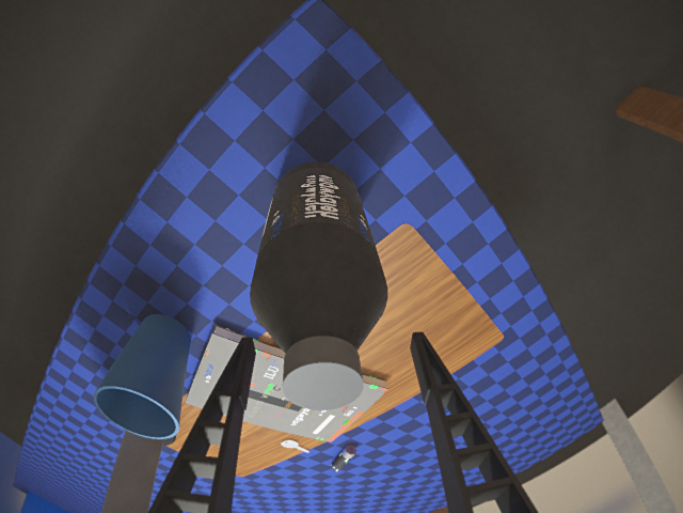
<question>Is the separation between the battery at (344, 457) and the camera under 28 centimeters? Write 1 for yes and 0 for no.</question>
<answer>0</answer>
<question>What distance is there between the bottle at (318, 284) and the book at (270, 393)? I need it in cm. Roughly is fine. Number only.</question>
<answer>28</answer>
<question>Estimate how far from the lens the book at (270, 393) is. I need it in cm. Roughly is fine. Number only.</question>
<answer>37</answer>
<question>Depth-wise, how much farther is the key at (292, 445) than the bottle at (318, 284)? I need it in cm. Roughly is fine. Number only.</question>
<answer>31</answer>
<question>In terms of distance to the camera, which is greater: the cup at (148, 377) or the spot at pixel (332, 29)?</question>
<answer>cup at (148, 377)</answer>
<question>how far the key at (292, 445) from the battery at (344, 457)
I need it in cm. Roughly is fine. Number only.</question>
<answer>8</answer>
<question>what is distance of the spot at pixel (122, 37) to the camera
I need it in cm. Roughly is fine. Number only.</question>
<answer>82</answer>
